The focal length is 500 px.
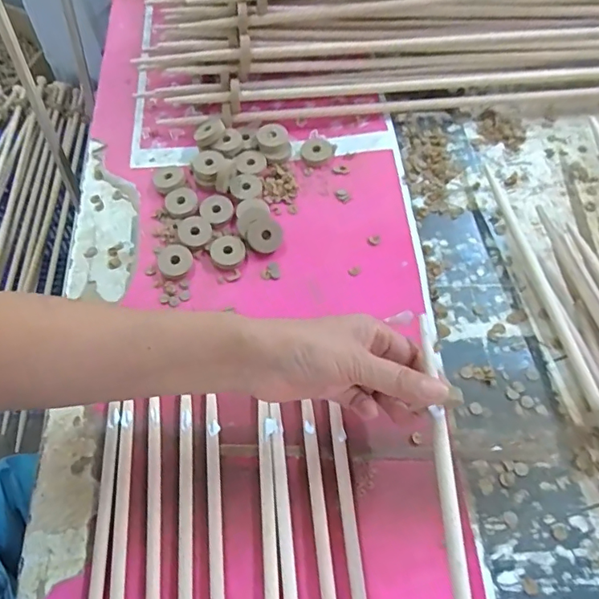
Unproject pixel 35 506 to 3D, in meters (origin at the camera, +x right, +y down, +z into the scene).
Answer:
(-0.216, 0.169, 0.373)

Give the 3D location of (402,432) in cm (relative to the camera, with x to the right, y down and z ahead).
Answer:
(8.4, 11.3, 43.2)

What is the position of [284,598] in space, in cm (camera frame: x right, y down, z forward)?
(-1.3, 22.4, 36.5)

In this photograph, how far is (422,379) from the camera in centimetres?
34.0

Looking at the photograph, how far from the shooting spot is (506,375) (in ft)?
1.530

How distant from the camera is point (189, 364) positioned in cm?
32.2

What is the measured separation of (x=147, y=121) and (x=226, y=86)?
4.12 inches

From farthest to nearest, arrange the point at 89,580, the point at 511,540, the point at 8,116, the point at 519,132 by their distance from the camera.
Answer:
the point at 8,116 → the point at 519,132 → the point at 511,540 → the point at 89,580

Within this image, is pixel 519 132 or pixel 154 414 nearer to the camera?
pixel 154 414

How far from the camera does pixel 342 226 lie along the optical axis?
525mm

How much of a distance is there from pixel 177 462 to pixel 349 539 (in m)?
0.150

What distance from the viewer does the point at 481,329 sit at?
488 mm

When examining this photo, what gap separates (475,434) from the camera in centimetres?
43.9

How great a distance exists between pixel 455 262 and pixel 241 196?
0.228 m

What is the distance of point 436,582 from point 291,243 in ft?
1.042

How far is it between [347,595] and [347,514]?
57mm

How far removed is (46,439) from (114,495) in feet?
0.263

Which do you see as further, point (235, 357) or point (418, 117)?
point (418, 117)

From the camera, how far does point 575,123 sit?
0.612 m

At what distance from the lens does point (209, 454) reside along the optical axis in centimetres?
40.3

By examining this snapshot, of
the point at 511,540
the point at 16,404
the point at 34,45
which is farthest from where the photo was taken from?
the point at 34,45

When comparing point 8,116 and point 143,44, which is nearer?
point 143,44

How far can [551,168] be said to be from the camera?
587 mm
